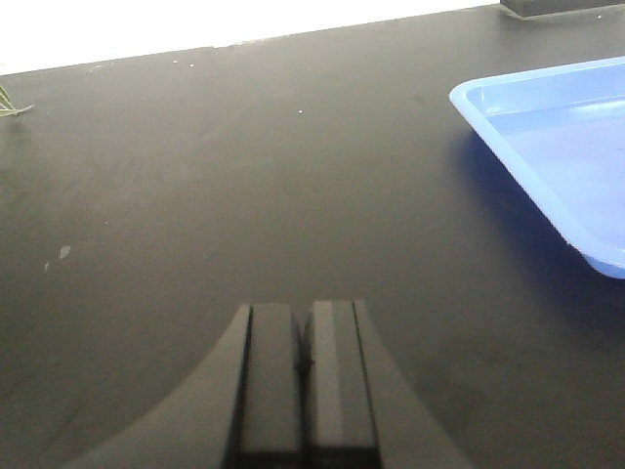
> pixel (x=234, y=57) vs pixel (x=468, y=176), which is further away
pixel (x=234, y=57)
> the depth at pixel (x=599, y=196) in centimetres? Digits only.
33.5
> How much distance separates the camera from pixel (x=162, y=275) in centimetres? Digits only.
33.4
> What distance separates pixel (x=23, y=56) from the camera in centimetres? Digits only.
76.2
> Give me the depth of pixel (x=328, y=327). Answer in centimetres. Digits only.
9.8
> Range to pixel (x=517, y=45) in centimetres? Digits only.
60.0
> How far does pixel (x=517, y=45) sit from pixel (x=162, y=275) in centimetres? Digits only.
51.3
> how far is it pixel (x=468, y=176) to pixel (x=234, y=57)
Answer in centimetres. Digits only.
44.2
